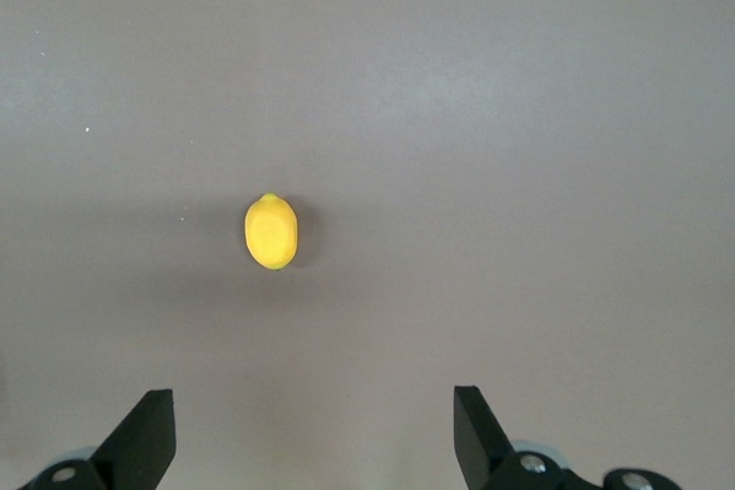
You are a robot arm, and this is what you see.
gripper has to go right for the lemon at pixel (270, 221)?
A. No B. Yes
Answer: A
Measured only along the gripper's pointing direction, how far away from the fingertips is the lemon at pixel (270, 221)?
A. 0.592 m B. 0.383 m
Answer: B
